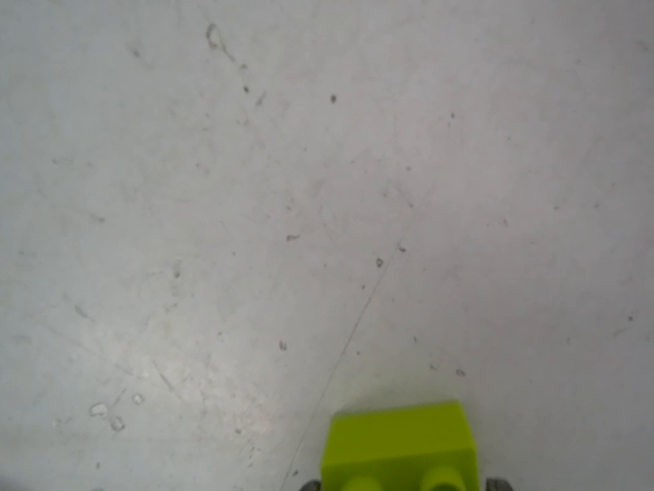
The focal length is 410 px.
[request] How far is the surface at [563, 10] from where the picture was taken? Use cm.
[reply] Depth: 8.2 cm.
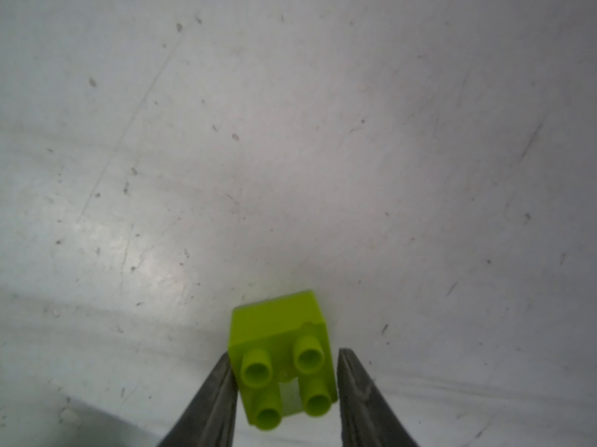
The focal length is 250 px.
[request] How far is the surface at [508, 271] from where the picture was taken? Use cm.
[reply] Depth: 11.1 cm.
